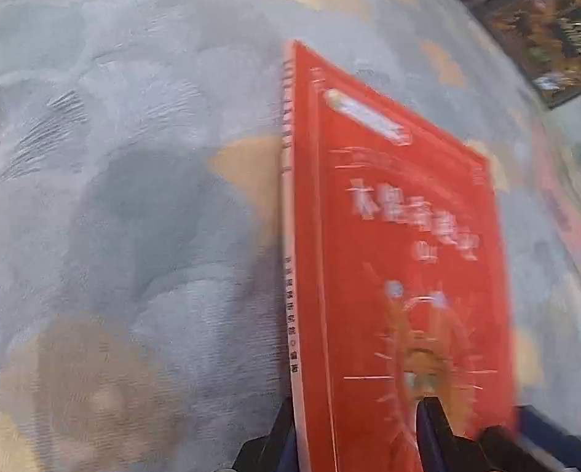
So how far away from us is point (75, 406) in this picture?
0.084 meters

Guess how far the patterned cloth seen at (76, 196) is from the lens.
0.103 meters

Report the point-to-point distance between the patterned cloth seen at (76, 196) and point (75, 406).
0.060 meters

I'm checking: the red book seen at (402, 331) further than 0.2 meters from the camera?
no

